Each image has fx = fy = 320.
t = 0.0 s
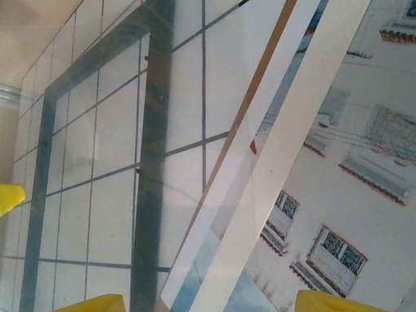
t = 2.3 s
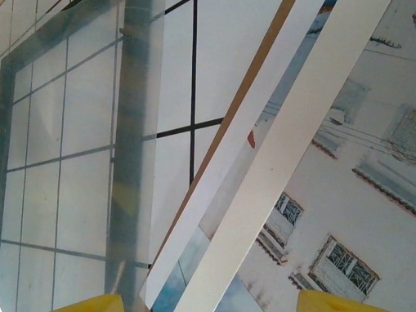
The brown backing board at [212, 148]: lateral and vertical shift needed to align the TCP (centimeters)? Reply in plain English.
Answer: You'd go 0.5 cm right and 0.3 cm up.
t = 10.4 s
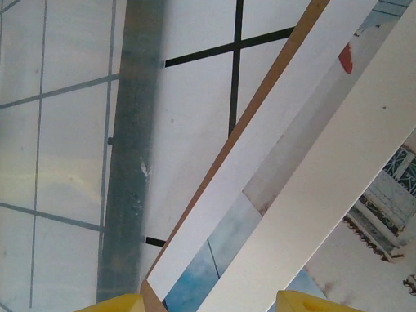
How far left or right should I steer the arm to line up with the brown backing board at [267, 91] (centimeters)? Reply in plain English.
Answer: Roughly 2.6 cm right for the brown backing board at [267, 91].
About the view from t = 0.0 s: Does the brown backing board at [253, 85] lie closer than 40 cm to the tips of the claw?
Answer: yep
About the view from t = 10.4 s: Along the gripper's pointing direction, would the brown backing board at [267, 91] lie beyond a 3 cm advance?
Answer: yep
